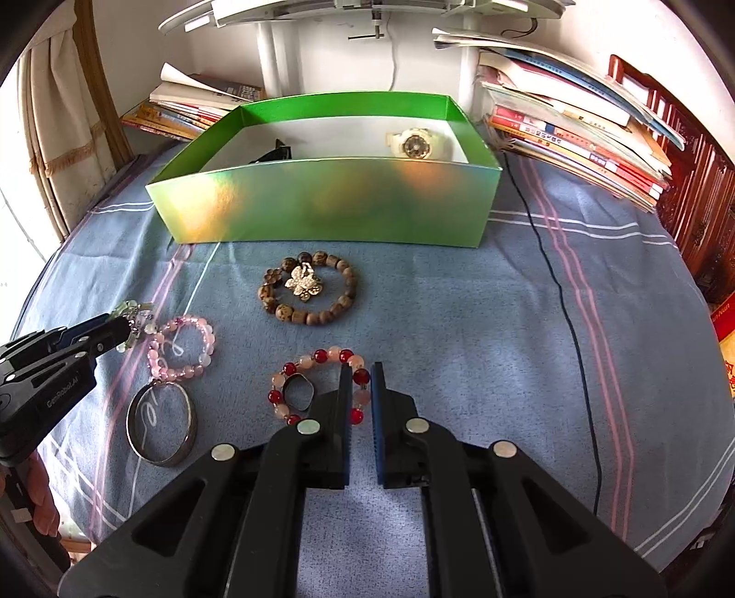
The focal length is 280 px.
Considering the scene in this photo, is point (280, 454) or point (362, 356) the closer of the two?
point (280, 454)

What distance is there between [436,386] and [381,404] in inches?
2.73

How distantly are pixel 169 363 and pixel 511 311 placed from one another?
0.238m

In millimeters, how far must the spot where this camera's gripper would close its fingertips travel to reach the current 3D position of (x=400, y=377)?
32

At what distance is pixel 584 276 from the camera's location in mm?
189

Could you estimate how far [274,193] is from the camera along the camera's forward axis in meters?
0.181

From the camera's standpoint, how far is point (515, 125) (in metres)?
0.289

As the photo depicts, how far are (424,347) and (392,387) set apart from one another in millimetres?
32

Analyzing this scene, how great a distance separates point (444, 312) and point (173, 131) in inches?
22.01

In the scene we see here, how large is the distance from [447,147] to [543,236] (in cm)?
14.2

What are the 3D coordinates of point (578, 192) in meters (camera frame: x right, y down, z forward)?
(0.248, -0.123, 0.239)

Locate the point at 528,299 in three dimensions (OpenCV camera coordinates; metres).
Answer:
(0.118, 0.000, 0.179)

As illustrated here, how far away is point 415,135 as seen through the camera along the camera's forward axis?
25.8 centimetres

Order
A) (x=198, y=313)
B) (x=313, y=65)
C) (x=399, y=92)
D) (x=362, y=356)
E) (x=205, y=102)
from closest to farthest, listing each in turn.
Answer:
(x=362, y=356), (x=198, y=313), (x=399, y=92), (x=205, y=102), (x=313, y=65)

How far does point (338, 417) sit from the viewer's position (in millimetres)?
82

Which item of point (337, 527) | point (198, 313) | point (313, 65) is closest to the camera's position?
point (337, 527)

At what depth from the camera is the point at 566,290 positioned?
182 millimetres

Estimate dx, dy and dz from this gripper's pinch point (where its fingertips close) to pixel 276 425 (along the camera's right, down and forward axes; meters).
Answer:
(-0.048, 0.032, 0.009)

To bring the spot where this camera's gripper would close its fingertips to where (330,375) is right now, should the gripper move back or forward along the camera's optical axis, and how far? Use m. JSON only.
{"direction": "forward", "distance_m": 0.026}

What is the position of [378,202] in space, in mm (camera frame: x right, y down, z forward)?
(10, -65, 182)

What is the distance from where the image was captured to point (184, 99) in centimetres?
29.5

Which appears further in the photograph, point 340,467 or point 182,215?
point 182,215

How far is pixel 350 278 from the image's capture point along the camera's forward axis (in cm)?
18.9

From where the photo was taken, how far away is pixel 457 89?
40.7cm

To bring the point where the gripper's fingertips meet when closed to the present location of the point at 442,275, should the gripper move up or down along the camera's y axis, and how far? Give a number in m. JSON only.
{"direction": "up", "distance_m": 0.053}

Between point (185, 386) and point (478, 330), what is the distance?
192mm

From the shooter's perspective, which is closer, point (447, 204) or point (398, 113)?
point (447, 204)
